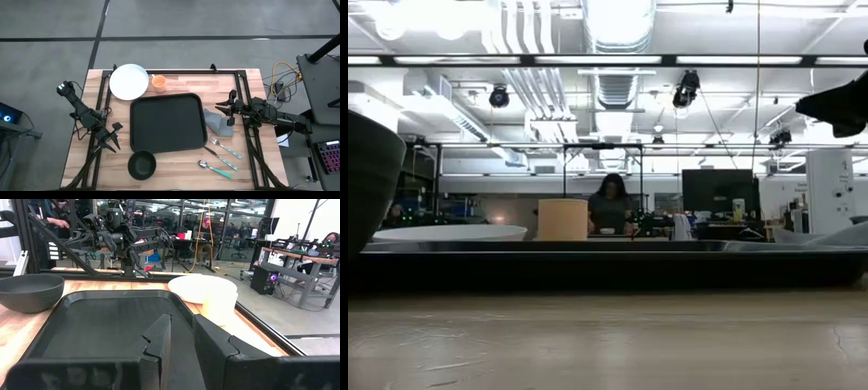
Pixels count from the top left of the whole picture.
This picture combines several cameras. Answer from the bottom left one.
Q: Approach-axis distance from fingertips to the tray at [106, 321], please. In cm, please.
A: 28.7 cm
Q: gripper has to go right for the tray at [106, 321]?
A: No
